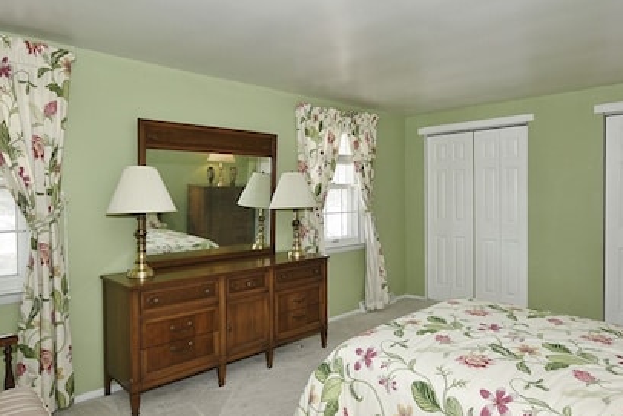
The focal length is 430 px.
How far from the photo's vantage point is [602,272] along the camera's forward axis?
3830mm

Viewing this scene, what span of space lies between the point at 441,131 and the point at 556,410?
3.87 metres

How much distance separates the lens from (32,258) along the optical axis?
2.76 metres

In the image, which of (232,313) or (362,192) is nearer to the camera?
(232,313)

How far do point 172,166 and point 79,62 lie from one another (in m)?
0.92

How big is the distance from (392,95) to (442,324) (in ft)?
8.31

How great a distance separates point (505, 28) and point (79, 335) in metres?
3.36

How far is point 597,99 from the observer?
12.3 ft

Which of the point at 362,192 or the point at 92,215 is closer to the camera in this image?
the point at 92,215

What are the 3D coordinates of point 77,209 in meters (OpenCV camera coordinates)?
(-1.56, 0.01, 3.00)

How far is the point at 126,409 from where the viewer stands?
287 cm

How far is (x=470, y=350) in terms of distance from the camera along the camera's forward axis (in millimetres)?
1950

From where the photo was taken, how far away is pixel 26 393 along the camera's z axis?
204cm

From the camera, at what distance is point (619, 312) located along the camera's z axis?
375 cm

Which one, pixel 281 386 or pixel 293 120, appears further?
pixel 293 120

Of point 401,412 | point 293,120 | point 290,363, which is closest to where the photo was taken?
point 401,412

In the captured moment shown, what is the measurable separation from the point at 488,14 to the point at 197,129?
230 cm

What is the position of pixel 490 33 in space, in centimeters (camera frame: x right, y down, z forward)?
(108, -105, 248)

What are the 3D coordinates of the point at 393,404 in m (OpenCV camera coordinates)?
(0.37, 0.86, 1.86)

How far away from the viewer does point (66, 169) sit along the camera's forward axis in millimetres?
2948

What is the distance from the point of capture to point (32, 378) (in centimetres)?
272

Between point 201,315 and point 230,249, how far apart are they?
822 millimetres

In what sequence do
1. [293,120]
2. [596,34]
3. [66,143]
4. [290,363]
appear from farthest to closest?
[293,120]
[290,363]
[66,143]
[596,34]
